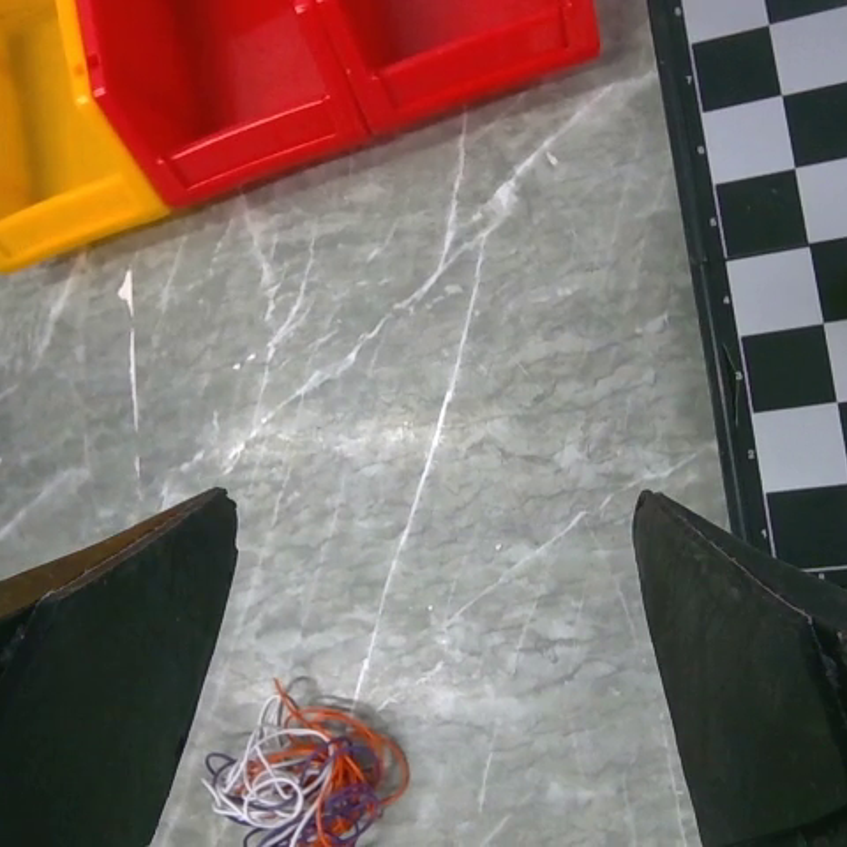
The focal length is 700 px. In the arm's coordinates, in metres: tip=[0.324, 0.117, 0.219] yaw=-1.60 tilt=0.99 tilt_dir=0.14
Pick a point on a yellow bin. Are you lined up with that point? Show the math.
Yellow bin: at (7, 145)
Where the gripper would land if lowered vertically: (559, 494)
Error right in the image ≈ -0.332 m
Error up in the image ≈ 0.214 m
Image right, in the arm's axes = (cos(yaw), sin(yaw)) = (cos(-1.60), sin(-1.60)) = (-0.029, -1.000)
Image up, in the arm's axes = (-sin(yaw), cos(yaw)) = (1.000, -0.029)
Move = error right × image right + error up × image up = -0.332 × (-0.029, -1.000) + 0.214 × (1.000, -0.029) = (0.224, 0.326) m
New position = tip + move = (0.324, 0.117) + (0.224, 0.326) = (0.548, 0.443) m
Length of the move = √(0.224² + 0.326²) = 0.396 m
Lined up (within 0.02 m)? 0.396 ≥ 0.02, so no
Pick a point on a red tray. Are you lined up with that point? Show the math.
Red tray: at (223, 96)
Where the gripper would land if lowered vertically: (559, 494)
Error right in the image ≈ -0.193 m
Error up in the image ≈ 0.234 m
Image right, in the arm's axes = (cos(yaw), sin(yaw)) = (cos(-1.60), sin(-1.60)) = (-0.029, -1.000)
Image up, in the arm's axes = (-sin(yaw), cos(yaw)) = (1.000, -0.029)
Move = error right × image right + error up × image up = -0.193 × (-0.029, -1.000) + 0.234 × (1.000, -0.029) = (0.240, 0.186) m
New position = tip + move = (0.324, 0.117) + (0.240, 0.186) = (0.564, 0.303) m
Length of the move = √(0.240² + 0.186²) = 0.304 m
Lined up (within 0.02 m)? 0.304 ≥ 0.02, so no
